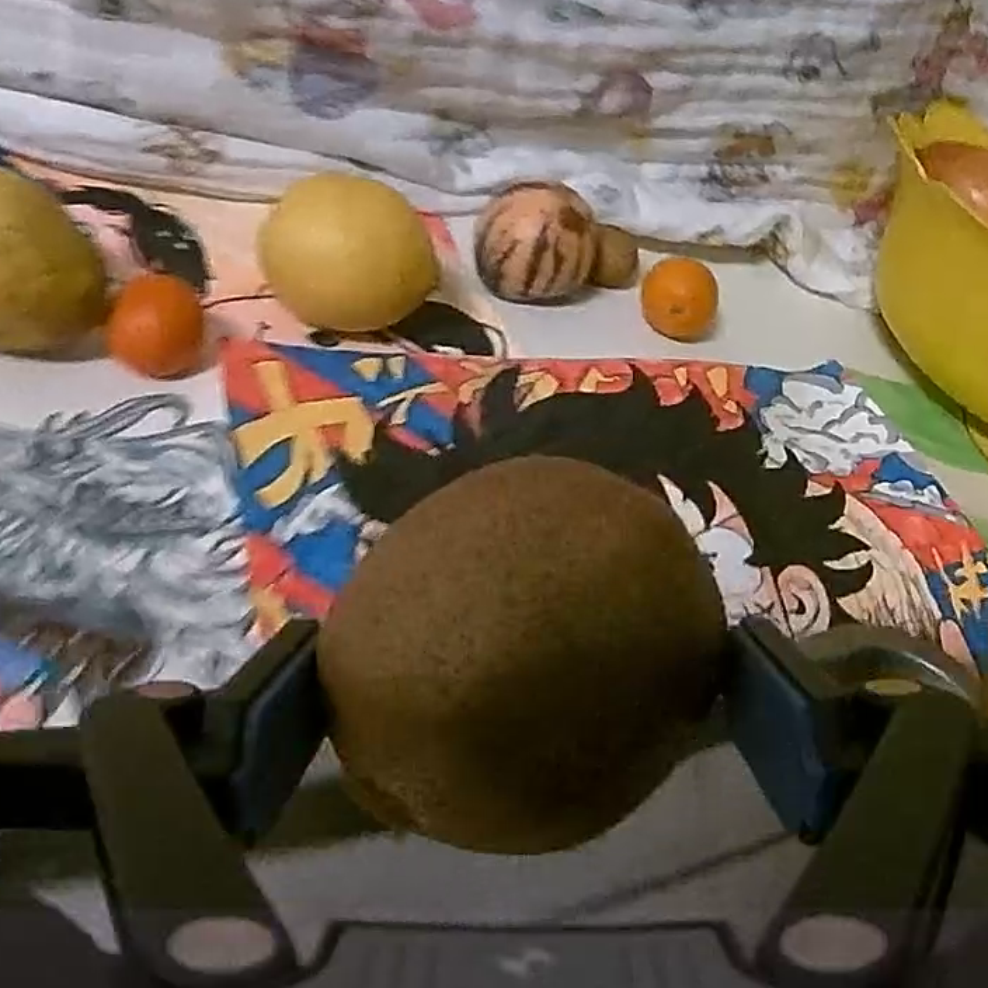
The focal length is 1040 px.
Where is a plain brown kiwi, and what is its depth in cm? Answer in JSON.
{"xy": [521, 654], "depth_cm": 11.6}
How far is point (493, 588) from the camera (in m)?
0.122
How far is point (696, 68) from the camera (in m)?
0.451
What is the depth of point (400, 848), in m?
0.218
